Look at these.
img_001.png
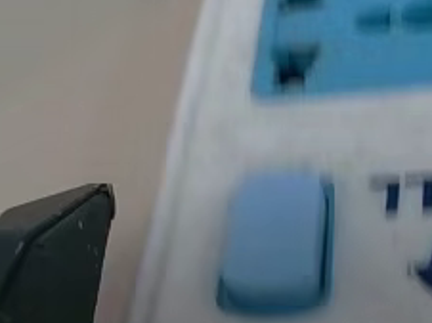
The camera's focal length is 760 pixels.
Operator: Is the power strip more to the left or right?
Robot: right
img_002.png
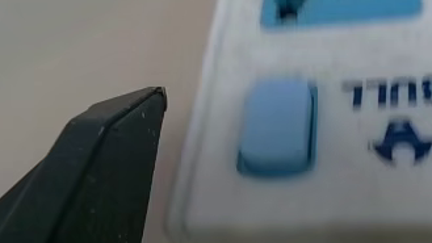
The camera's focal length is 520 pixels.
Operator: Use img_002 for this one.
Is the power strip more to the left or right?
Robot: right
